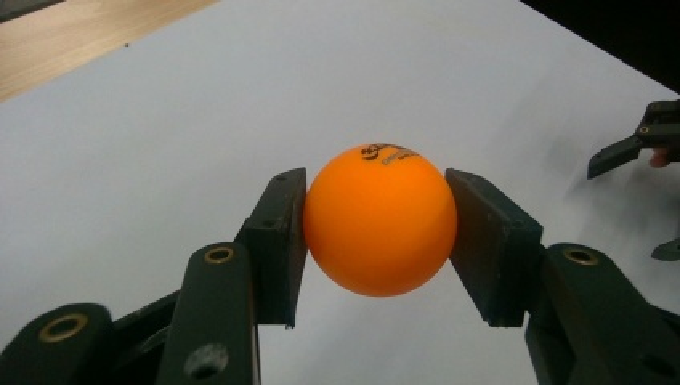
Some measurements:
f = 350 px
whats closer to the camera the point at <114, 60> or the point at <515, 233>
point at <515, 233>
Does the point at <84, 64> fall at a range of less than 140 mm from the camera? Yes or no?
No.
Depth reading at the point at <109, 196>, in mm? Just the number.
226
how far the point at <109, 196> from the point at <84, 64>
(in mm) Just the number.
123
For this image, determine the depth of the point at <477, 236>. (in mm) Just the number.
85
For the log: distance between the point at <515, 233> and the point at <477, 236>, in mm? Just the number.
13
